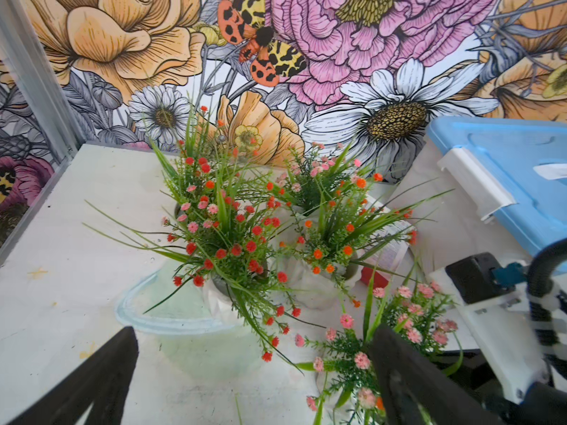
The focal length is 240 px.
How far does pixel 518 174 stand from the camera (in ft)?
1.17

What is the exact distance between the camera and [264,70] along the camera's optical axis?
0.39 meters

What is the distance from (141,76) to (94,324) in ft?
1.21

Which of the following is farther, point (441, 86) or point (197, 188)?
point (441, 86)

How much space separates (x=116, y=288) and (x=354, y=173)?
0.34m

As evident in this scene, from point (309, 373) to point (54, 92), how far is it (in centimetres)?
58.7

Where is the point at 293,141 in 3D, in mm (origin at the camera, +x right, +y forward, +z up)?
(17, 499, 140)

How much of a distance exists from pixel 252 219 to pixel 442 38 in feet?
1.29

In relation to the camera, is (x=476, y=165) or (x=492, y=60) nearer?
(x=476, y=165)

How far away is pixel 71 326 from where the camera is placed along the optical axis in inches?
10.69

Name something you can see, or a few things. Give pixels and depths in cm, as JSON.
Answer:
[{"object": "pale bench", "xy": [35, 294], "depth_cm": 27.9}]

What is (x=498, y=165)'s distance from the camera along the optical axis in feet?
1.18

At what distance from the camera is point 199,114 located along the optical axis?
442 millimetres

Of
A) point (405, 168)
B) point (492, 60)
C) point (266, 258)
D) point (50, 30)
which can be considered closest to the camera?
point (266, 258)

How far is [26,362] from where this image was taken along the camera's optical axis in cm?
24.3

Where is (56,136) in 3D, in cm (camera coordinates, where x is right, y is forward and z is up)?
(-44.0, 41.2, 13.9)

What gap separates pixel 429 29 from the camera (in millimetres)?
368

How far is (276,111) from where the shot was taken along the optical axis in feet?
1.47
